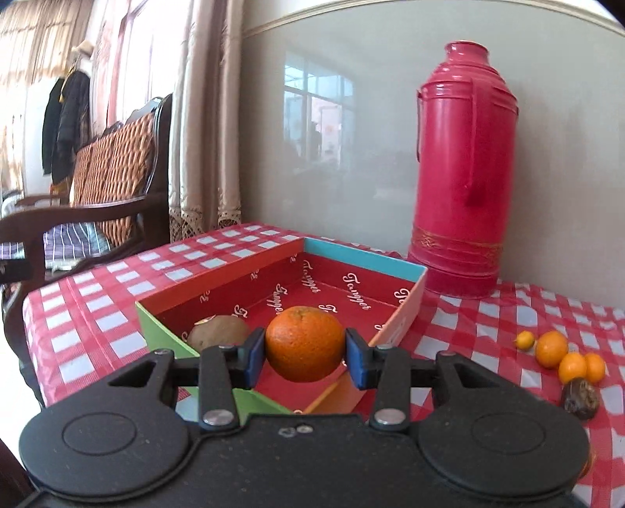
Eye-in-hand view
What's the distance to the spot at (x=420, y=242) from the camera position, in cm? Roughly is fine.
Close to 38 centimetres.
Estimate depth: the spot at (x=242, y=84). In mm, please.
The spot at (x=242, y=84) sits about 657 millimetres away.
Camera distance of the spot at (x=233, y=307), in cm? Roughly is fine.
Somewhere near 30 centimetres.
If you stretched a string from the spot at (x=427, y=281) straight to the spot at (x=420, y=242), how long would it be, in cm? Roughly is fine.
Best guess: 6 centimetres.
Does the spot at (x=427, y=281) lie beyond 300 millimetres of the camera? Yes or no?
yes
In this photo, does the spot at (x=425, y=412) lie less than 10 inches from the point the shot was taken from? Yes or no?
yes
